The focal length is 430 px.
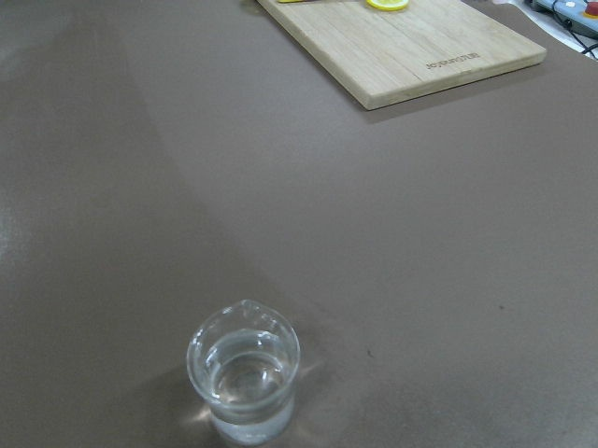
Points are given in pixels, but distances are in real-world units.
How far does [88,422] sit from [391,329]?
0.590 feet

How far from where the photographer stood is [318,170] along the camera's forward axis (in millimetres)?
369

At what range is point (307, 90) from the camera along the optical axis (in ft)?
1.485

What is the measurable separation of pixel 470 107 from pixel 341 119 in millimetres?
135

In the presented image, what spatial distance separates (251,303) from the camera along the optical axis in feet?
0.924

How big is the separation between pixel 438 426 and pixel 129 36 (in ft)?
1.724

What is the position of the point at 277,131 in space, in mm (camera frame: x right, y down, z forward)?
(-22, -86, 405)

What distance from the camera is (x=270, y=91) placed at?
450mm

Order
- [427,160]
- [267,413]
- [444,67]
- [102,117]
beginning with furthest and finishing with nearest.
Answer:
[444,67] > [102,117] > [427,160] > [267,413]

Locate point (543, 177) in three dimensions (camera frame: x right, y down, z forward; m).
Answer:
(0.208, -0.038, 0.370)

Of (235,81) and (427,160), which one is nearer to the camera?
(427,160)

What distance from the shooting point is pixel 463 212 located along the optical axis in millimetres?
341

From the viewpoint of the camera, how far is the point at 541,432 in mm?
232

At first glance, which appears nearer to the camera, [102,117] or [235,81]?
[102,117]

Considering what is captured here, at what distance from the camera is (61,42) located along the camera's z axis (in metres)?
0.509

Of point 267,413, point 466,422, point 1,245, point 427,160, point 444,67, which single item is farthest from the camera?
point 444,67

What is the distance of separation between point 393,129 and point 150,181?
0.741 ft

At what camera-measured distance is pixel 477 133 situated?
410mm

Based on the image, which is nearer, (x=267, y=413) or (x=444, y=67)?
(x=267, y=413)

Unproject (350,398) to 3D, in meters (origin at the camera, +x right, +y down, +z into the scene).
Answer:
(0.028, 0.099, 0.243)

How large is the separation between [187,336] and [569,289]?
0.256 meters

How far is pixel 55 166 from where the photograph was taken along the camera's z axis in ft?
1.195

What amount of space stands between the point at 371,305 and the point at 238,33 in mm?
404
